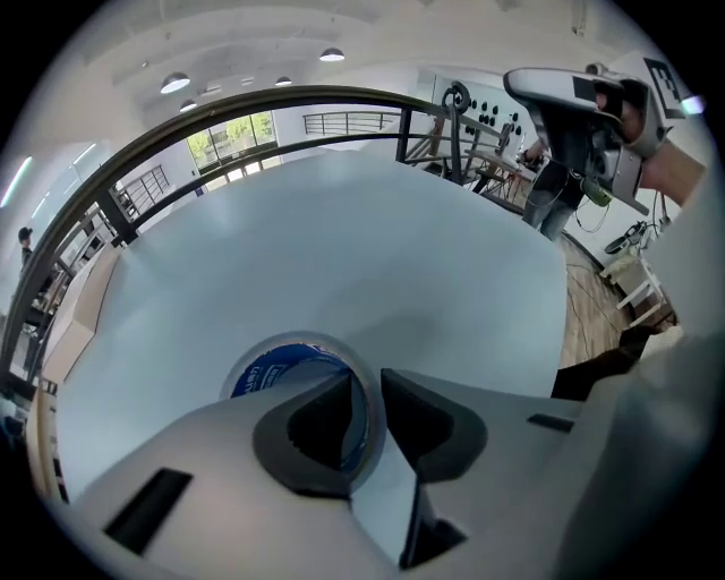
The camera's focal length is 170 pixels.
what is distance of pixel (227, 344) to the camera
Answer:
13.7 cm, roughly.
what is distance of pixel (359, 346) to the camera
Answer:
14.4 cm, roughly.
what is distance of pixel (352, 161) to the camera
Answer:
46.2 cm, roughly.
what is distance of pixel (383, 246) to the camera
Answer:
22.0 cm, roughly.
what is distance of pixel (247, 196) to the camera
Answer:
32.3 cm, roughly.
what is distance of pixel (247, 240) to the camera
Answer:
22.7 cm, roughly.
